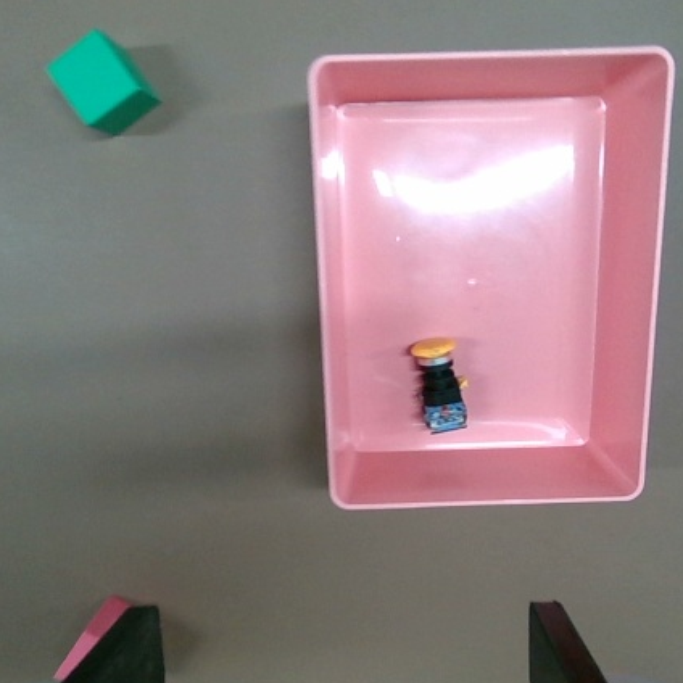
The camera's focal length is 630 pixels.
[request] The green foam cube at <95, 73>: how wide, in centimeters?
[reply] About 5.6 centimeters across.
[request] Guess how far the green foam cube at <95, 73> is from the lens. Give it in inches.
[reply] 17.7 inches, roughly.
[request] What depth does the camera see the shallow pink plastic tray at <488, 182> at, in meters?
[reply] Estimated at 0.517 meters.
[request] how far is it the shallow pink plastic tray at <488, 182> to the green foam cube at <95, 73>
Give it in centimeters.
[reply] About 31.0 centimeters apart.
